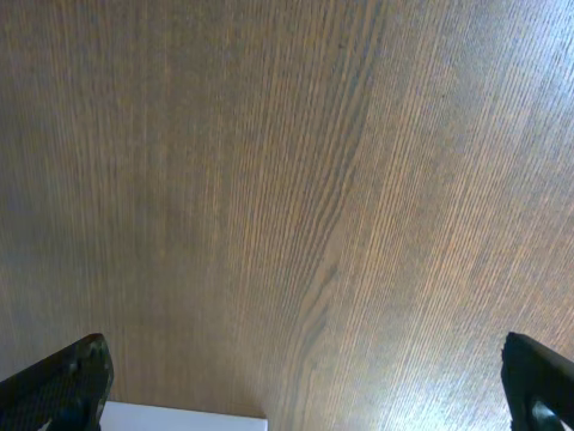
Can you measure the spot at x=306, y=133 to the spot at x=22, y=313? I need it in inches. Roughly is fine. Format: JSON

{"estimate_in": 12}

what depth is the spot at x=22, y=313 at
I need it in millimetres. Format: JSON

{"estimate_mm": 353}

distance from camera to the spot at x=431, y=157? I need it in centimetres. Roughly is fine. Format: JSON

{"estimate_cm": 25}

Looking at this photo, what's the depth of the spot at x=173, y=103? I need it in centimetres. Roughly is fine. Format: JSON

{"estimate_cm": 26}

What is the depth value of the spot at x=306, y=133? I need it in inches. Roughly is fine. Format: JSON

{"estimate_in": 10}

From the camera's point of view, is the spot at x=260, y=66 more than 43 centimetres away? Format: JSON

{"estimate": false}

